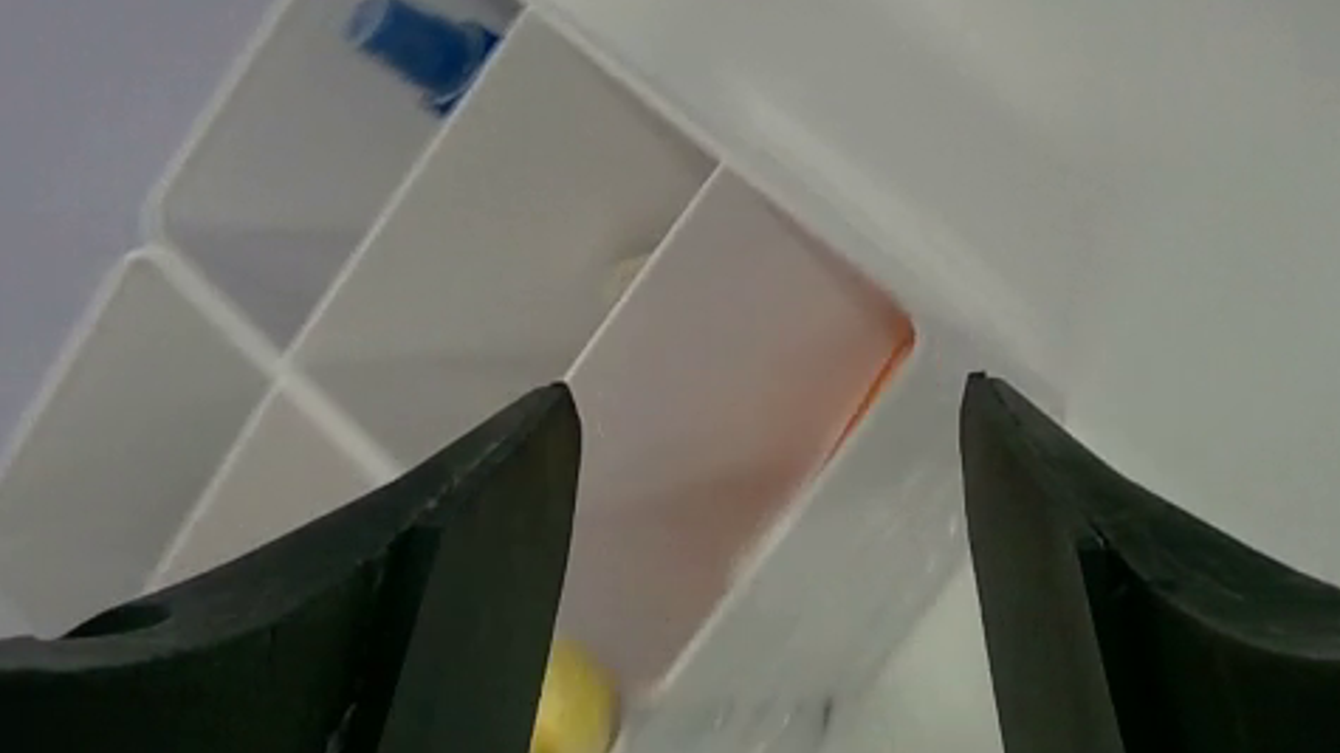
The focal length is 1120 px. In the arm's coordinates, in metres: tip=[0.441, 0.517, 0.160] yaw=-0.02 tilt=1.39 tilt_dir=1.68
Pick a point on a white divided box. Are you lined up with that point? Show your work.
White divided box: pixel (365, 269)
Where the gripper would land if lowered vertically: (1113, 568)
Error right in the image ≈ -0.117 m
Error up in the image ≈ 0.060 m
Image right, in the arm's axes = (cos(yaw), sin(yaw)) = (cos(-0.02), sin(-0.02)) = (1.000, -0.020)
Image up, in the arm's axes = (-sin(yaw), cos(yaw)) = (0.020, 1.000)
Move = error right × image right + error up × image up = -0.117 × (1.000, -0.020) + 0.060 × (0.020, 1.000) = (-0.116, 0.062) m
New position = tip + move = (0.441, 0.517) + (-0.116, 0.062) = (0.325, 0.579) m
Length of the move = √((-0.116)² + 0.062²) = 0.132 m
Lined up (within 0.02 m)? 0.132 ≥ 0.02, so no
